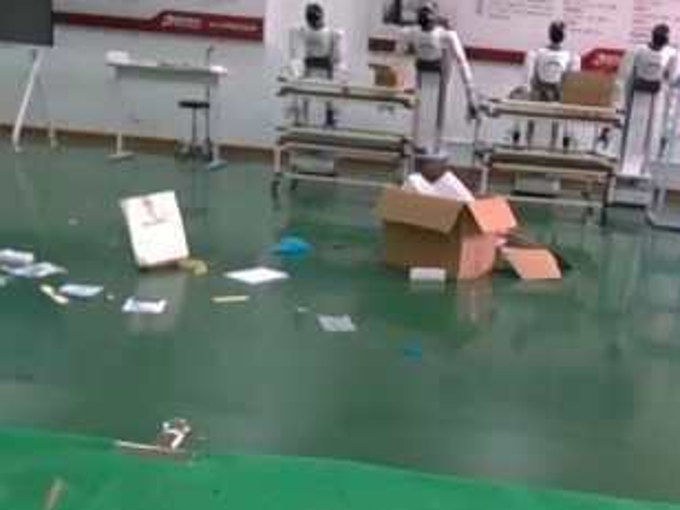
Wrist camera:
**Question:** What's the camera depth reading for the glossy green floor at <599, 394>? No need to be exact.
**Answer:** The depth of the glossy green floor at <599, 394> is 3.0 m.

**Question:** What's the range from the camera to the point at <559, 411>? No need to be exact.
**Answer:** The point at <559, 411> sits 2.9 m from the camera.

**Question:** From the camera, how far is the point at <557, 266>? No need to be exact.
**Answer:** Measured from the camera, the point at <557, 266> is 4.6 m away.

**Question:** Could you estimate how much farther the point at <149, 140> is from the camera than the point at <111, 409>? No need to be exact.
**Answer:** The camera's distance to the point at <149, 140> is greater than its distance to the point at <111, 409> by 3.9 m.

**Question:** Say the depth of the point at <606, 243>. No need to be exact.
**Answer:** In camera coordinates, the point at <606, 243> has a depth of 5.3 m.

